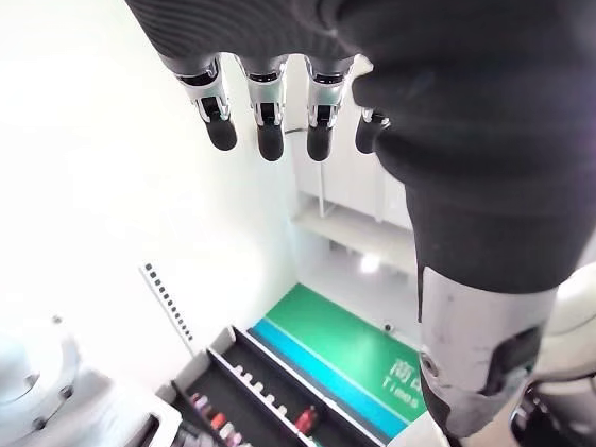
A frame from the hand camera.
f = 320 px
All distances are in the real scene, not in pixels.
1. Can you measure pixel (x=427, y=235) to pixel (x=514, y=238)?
around 1.7 cm
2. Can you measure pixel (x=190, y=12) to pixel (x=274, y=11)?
around 2.0 cm
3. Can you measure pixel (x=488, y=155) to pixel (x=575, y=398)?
around 16.0 cm
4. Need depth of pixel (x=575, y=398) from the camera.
around 14.4 cm
